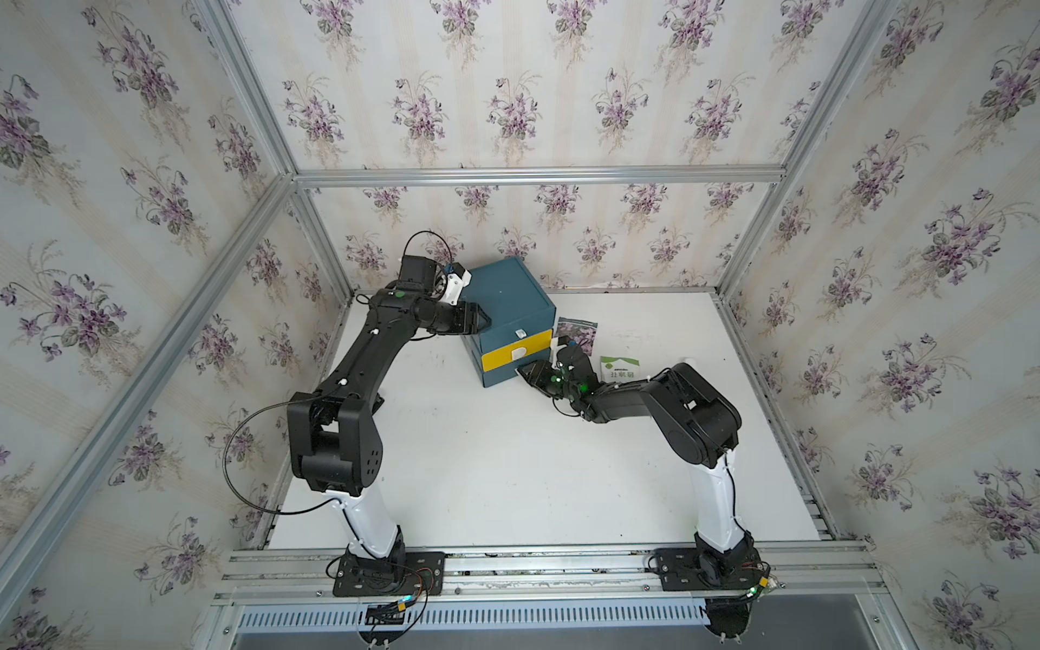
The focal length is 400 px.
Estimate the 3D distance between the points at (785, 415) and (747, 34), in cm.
86.6
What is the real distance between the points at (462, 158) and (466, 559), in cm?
88.2
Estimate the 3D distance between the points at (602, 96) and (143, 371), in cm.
96.3
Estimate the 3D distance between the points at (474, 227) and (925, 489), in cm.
108.1
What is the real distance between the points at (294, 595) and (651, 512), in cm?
70.2
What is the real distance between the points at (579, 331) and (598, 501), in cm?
45.5
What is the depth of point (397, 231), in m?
1.099
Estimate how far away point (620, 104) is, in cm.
87.3
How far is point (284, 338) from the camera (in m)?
0.952
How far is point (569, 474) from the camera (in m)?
0.881
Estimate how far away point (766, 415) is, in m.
0.985
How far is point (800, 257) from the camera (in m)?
0.955
